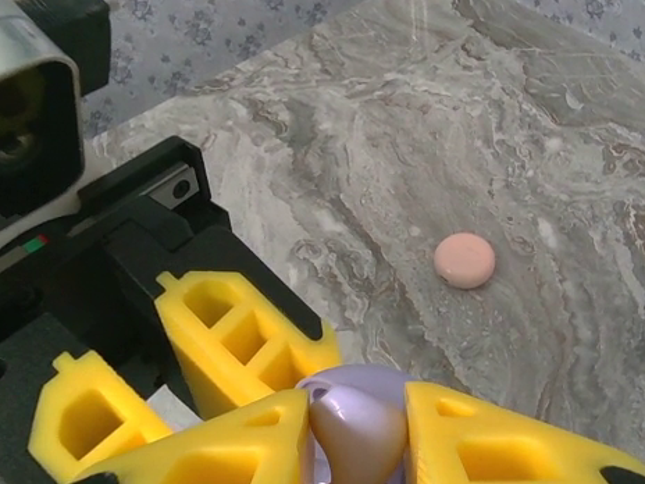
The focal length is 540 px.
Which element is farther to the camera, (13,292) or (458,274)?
(458,274)

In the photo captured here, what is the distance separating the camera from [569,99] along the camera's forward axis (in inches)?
21.84

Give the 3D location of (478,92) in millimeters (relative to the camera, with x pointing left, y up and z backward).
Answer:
(-174, 166, -585)

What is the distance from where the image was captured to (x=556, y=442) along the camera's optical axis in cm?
6.9

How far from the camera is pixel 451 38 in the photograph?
2.147ft

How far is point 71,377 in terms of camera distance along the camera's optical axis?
111 mm

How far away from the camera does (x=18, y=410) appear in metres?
0.108

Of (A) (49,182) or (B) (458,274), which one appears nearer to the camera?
(A) (49,182)

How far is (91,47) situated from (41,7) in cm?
1.2

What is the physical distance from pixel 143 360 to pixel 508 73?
56.0cm

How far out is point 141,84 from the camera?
0.715 metres

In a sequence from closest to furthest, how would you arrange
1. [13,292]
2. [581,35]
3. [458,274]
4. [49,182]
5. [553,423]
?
[49,182] → [13,292] → [553,423] → [458,274] → [581,35]

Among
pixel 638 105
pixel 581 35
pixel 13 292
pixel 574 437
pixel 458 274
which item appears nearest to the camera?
pixel 574 437

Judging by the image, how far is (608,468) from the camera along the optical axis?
0.063 meters

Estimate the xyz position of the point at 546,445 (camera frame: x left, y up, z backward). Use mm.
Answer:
(-29, -26, -69)

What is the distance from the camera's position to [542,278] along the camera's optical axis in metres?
0.437

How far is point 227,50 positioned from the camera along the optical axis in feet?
2.474

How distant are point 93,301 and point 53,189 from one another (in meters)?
0.044

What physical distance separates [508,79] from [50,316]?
0.576 m

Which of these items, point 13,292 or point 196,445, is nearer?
point 196,445

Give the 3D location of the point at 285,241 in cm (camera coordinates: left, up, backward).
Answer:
(3.4, 0.1, -50.8)

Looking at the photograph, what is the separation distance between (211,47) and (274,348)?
0.693m
